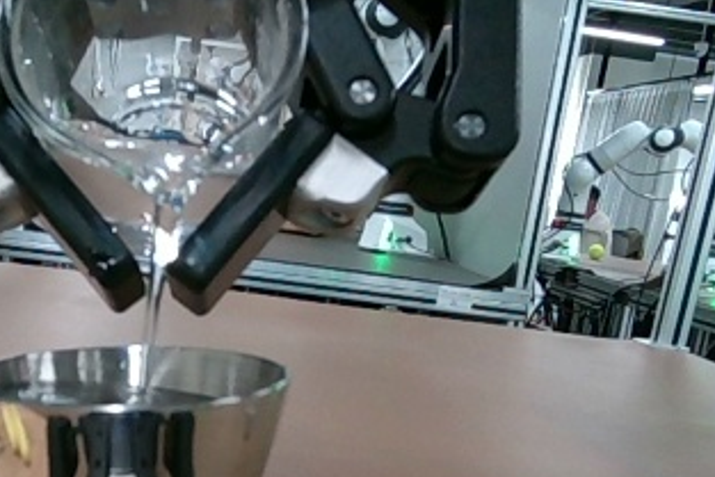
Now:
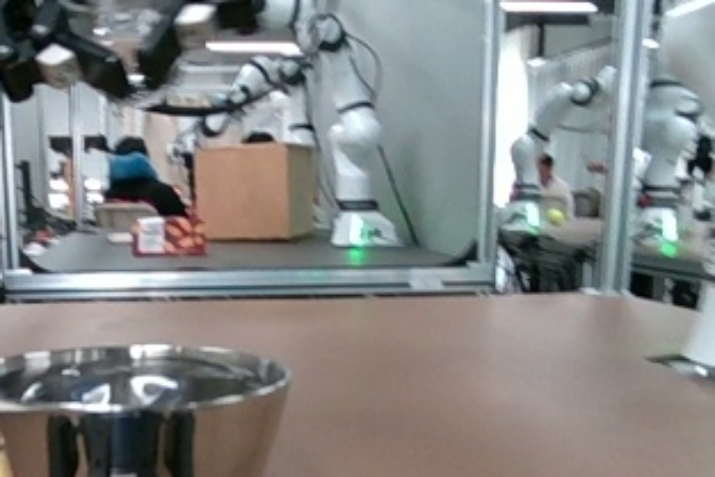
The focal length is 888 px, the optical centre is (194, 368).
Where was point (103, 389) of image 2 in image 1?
moved
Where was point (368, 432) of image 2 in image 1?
out of view
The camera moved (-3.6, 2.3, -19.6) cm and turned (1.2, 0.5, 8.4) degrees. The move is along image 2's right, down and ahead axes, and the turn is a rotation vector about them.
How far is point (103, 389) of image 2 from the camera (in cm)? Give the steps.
Same point in image 1: it moved, so can't triangulate
Estimated depth ≈ 14.1 cm
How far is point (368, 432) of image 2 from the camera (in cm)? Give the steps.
Same point in image 1: out of view, so can't triangulate
Estimated depth ≈ 71.9 cm
